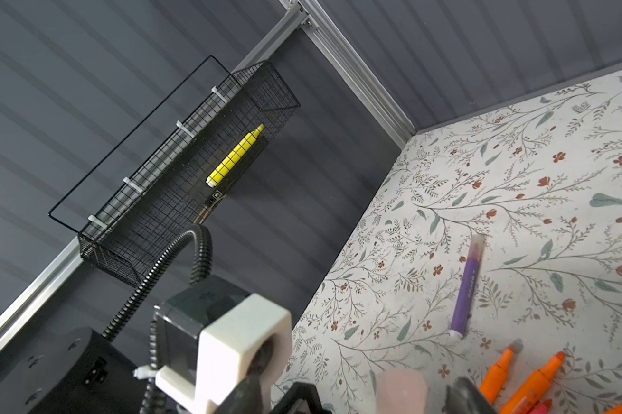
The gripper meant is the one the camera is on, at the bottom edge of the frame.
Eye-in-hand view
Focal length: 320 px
<question>The purple pen: how far in front of the fingers, along the direction the hand points? Tell me briefly.</question>
<answer>About 236 millimeters.</answer>
<question>lateral offset of the purple pen from the end effector's fingertips. Tell me briefly.</question>
<answer>It comes to 125 millimeters right.</answer>
